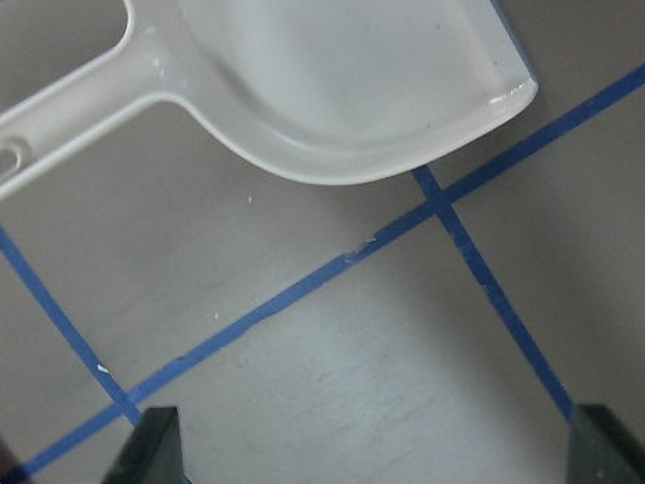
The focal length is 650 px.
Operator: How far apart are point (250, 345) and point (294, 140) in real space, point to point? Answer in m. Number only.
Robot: 0.129
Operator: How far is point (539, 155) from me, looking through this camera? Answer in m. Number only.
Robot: 0.371
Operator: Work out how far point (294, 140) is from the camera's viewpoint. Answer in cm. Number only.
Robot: 37.5
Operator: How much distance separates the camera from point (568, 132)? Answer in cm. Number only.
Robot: 36.7
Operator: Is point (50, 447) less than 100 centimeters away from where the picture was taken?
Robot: yes
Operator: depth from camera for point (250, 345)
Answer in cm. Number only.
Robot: 40.3
